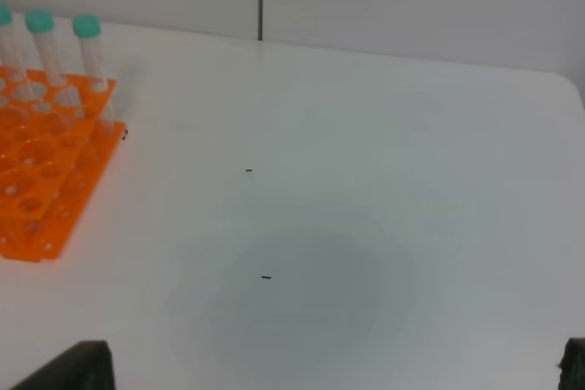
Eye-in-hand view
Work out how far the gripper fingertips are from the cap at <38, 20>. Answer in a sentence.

The cap at <38, 20> is located 44.7 cm from the end effector's fingertips.

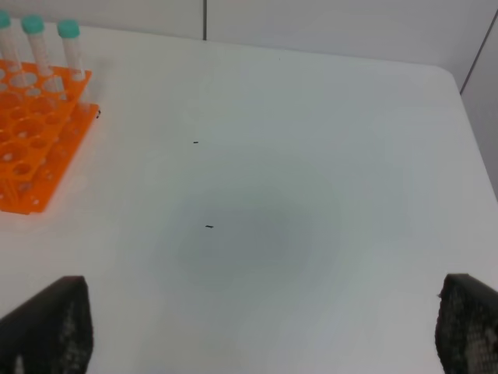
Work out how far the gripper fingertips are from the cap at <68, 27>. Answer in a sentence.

The cap at <68, 27> is located 44.7 cm from the end effector's fingertips.

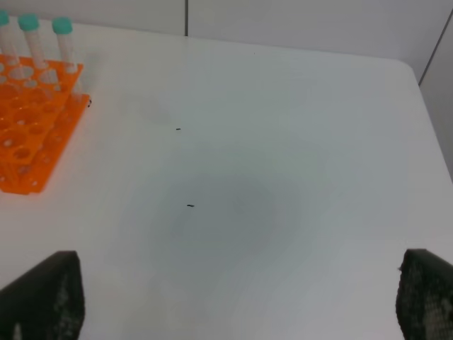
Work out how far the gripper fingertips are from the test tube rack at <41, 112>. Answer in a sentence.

The test tube rack at <41, 112> is located 42.2 cm from the end effector's fingertips.

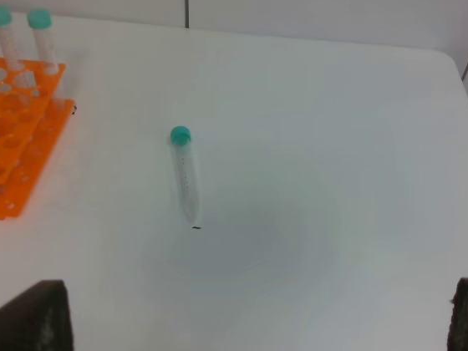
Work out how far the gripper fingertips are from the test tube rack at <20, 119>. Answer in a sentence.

The test tube rack at <20, 119> is located 42.8 cm from the end effector's fingertips.

